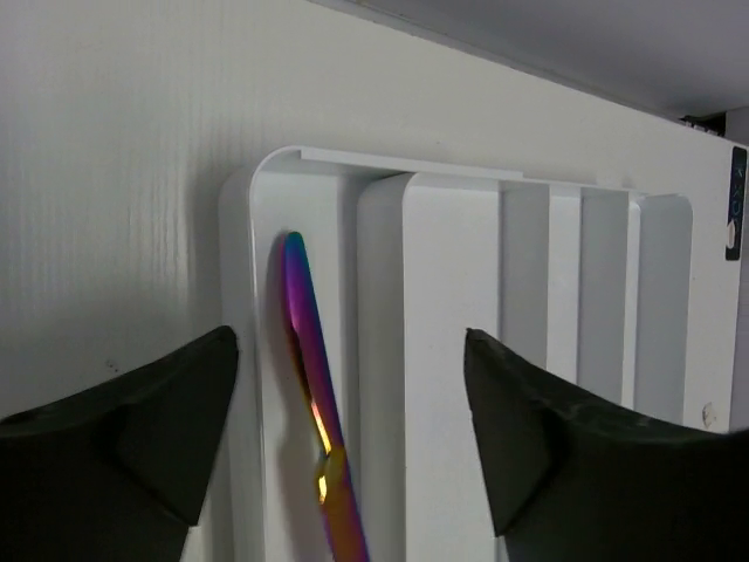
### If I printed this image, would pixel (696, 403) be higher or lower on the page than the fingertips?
Lower

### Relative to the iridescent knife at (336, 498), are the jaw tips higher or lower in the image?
Higher

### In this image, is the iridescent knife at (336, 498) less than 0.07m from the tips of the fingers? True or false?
False

